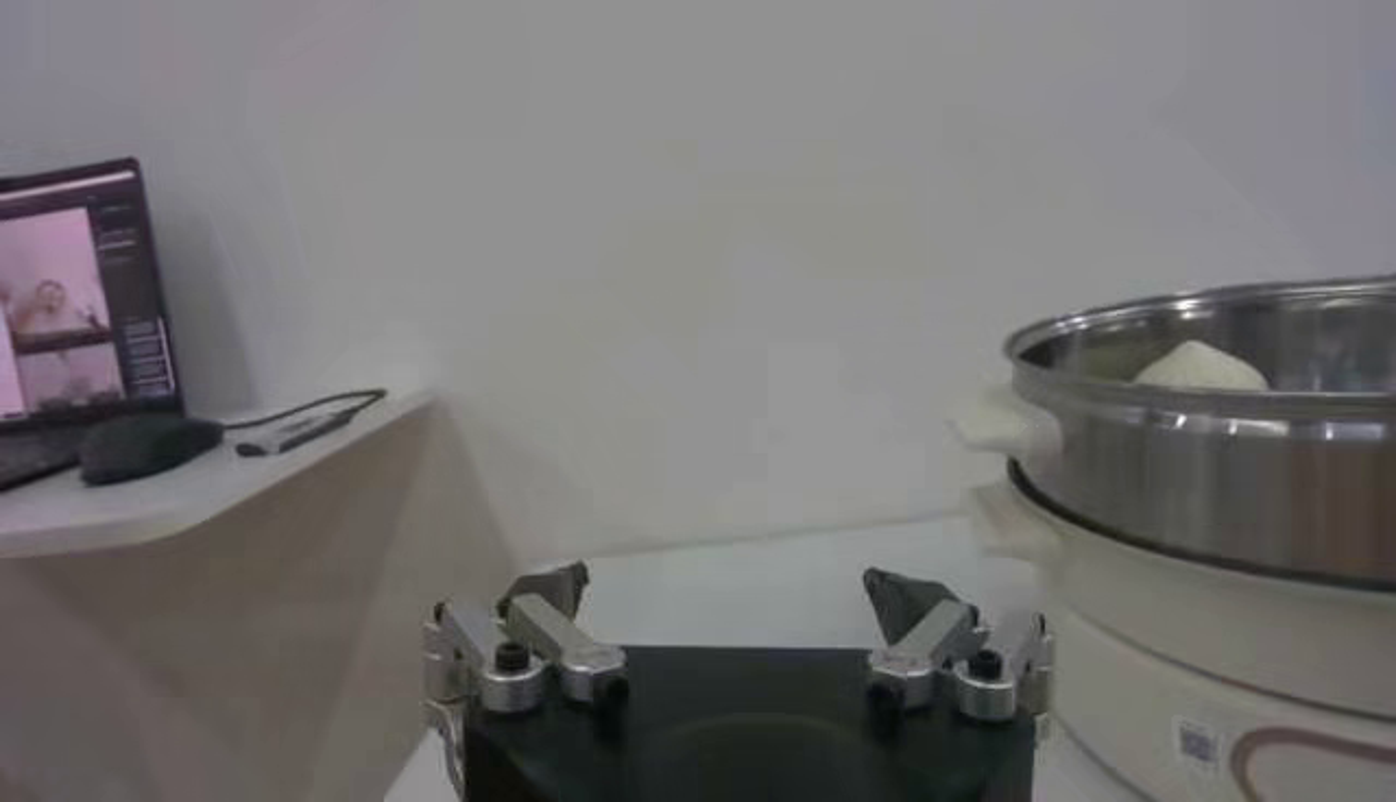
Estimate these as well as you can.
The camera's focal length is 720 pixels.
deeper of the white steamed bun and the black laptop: the black laptop
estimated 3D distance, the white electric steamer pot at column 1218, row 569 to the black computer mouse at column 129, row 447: 65 centimetres
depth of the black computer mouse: 51 centimetres
